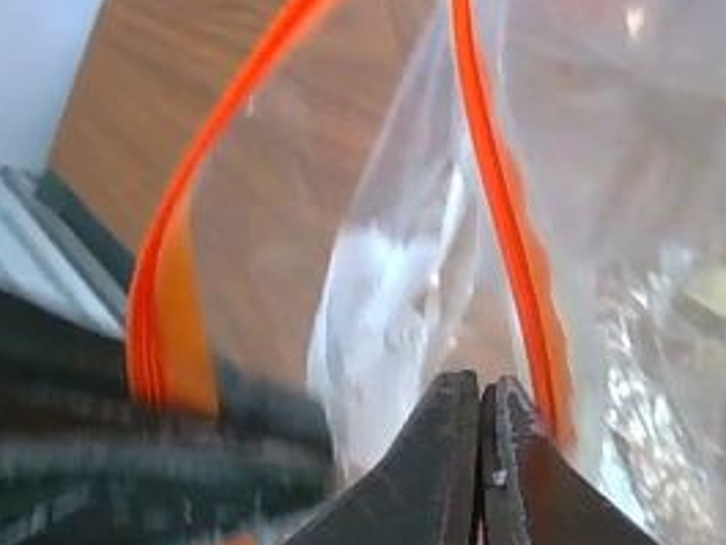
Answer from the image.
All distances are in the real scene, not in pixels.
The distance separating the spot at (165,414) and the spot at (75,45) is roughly 57.7 centimetres.
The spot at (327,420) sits 16.9 centimetres from the camera.
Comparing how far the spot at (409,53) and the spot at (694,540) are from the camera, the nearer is the spot at (694,540).
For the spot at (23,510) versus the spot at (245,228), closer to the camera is the spot at (23,510).
